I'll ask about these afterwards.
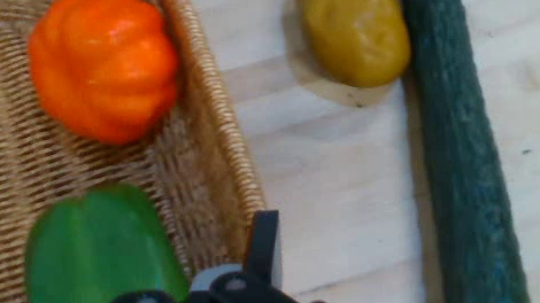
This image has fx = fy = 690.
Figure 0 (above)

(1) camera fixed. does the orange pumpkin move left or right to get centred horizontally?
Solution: right
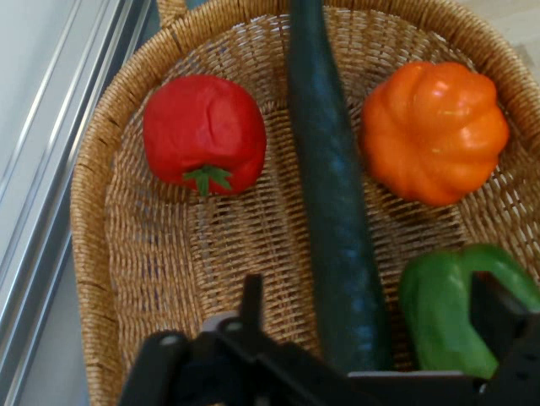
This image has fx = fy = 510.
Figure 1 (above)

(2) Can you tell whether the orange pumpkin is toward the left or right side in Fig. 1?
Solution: right
